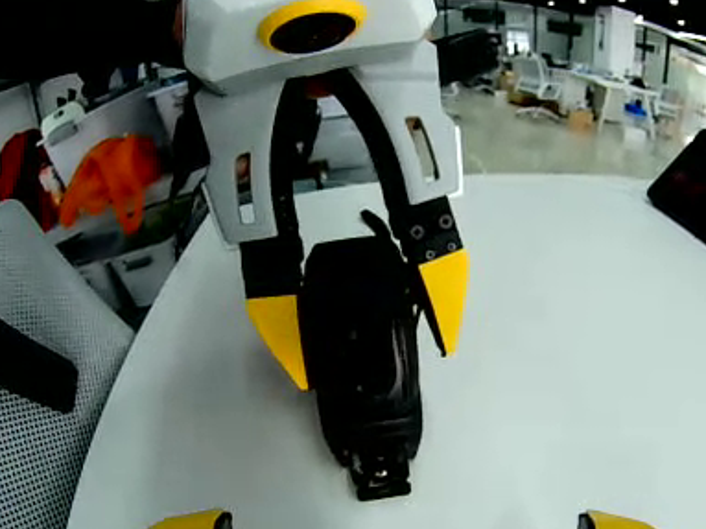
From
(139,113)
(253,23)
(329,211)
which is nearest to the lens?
(253,23)

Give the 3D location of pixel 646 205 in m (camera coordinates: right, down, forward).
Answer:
(0.358, -0.089, 0.385)

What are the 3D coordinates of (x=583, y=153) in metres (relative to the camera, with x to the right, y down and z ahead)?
(1.822, -0.975, 2.707)

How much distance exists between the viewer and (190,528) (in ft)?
0.262

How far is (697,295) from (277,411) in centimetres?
33.5

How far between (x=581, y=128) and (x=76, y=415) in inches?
165.77

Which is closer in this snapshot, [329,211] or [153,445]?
[153,445]

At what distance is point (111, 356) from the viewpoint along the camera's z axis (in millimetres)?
267

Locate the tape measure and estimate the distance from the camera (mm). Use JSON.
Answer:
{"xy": [365, 341], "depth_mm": 138}

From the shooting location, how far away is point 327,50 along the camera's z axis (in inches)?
4.27

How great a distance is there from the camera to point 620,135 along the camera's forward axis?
3152 millimetres

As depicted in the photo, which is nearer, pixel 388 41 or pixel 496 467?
pixel 388 41

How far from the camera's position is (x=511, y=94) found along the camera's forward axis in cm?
383.8

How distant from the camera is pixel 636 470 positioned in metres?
0.133

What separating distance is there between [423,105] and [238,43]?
0.236 ft

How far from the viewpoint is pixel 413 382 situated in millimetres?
146

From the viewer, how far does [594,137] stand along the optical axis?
3.086 metres

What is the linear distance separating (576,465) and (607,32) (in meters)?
5.647
